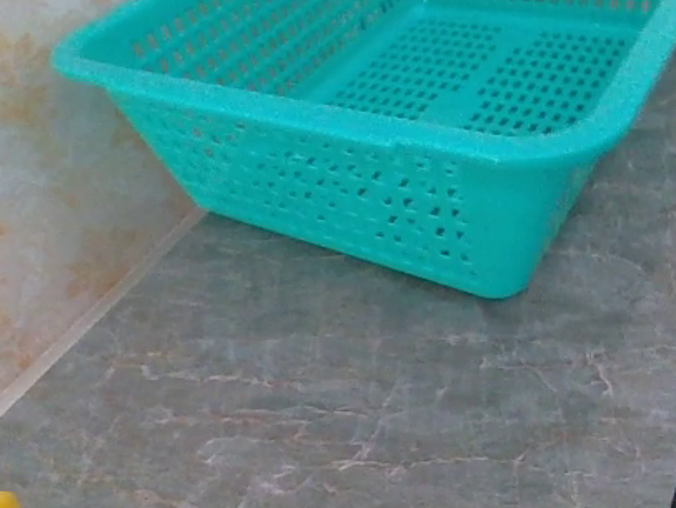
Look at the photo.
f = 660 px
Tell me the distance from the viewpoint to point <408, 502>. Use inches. 9.0 in
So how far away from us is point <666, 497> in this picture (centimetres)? 21.6 cm
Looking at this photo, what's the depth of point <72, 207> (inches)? 14.7 in
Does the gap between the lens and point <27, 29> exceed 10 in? yes
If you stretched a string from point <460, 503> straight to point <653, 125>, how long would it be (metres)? 0.260 m
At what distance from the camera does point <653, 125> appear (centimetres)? 37.6 cm
